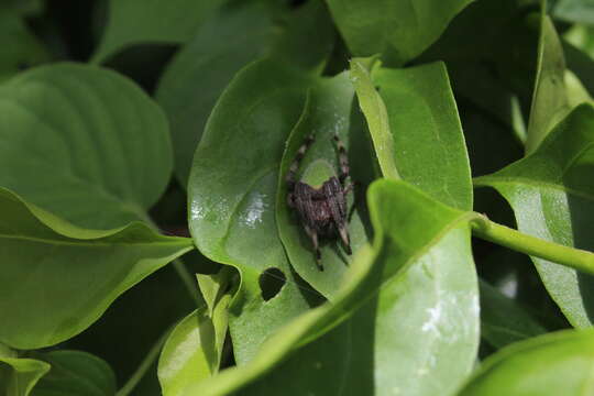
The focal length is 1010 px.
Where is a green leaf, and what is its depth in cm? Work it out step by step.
Location: (248, 197)
Edge pixels: (248, 360), (250, 65)
Span in pixels = √((250 − 248)² + (360 − 65)²) = 295 px
Physical span ≈ 4.8 cm
Depth = focal length × physical span / span in pixels = 1010 × 4.8 / 295 = 16.4 cm
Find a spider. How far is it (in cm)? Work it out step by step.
Location: (321, 198)
Edge pixels: (312, 135), (322, 270)
Span in pixels = √((322 − 312)² + (270 − 135)²) = 135 px
Physical span ≈ 2.2 cm
Depth = focal length × physical span / span in pixels = 1010 × 2.2 / 135 = 16.5 cm
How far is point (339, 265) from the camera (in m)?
0.158
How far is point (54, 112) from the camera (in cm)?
20.2
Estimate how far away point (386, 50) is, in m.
0.179
